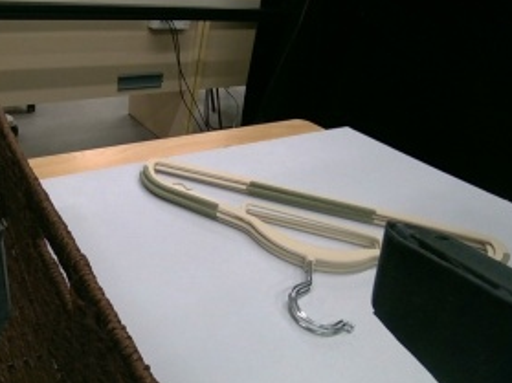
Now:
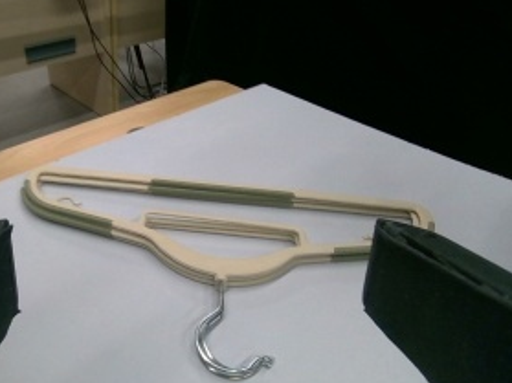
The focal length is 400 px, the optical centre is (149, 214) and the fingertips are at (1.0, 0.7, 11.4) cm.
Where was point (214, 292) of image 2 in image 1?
[302, 272]
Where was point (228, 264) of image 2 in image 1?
[317, 251]
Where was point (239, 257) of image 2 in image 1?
[326, 247]
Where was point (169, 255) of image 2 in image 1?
[266, 236]
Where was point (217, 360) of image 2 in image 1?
[305, 318]
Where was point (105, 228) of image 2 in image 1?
[212, 209]
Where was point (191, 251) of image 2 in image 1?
[285, 237]
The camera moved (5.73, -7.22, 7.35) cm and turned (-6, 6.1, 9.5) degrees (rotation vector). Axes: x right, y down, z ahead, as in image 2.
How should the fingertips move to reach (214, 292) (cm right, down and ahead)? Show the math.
In image 1: (302, 272)
Lens distortion: small
Without the rotation = (302, 272) rotated by (6, -6.1, -9.5) degrees = (258, 207)
Shift in y = 207 − 292 = -85 px
Pixels from centre = 207 − 214 = -7 px
Depth = (focal length × move down − pixels from centre × move ahead) ÷ shift = (400 × (-7.22) − (-7) × 7.35) ÷ (-85) = (-2888 − (-51.45)) ÷ (-85) = -2836.55 ÷ (-85) = 33.4 cm
Right of the camera = (x − centre x) × depth ÷ focal length = (214 − 149) × 33.4 ÷ 400 = 5.4 cm
Down from the camera = (y − centre y) × depth ÷ focal length = (292 − 214) × 33.4 ÷ 400 = 6.5 cm
From the fingertips = (right, down, depth) − fingertips = (5.4, 6.5, 33.4) − (1.0, 0.7, 11.4) = (4.4, 5.8, 22.0) cm
Between the fingers? no
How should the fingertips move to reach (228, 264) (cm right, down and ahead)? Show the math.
In image 1: (317, 251)
Lens distortion: small
Without the rotation = (317, 251) rotated by (6, -6.1, -9.5) degrees = (269, 185)
Shift in y = 185 − 264 = -79 px
Pixels from centre = 185 − 214 = -29 px
Depth = (focal length × move down − pixels from centre × move ahead) ÷ shift = (400 × (-7.22) − (-29) × 7.35) ÷ (-79) = (-2888 − (-213.15)) ÷ (-79) = -2674.85 ÷ (-79) = 33.9 cm
Right of the camera = (x − centre x) × depth ÷ focal length = (228 − 149) × 33.9 ÷ 400 = 6.7 cm
Down from the camera = (y − centre y) × depth ÷ focal length = (264 − 214) × 33.9 ÷ 400 = 4.2 cm
From the fingertips = (right, down, depth) − fingertips = (6.7, 4.2, 33.9) − (1.0, 0.7, 11.4) = (5.7, 3.5, 22.5) cm
Between the fingers? no
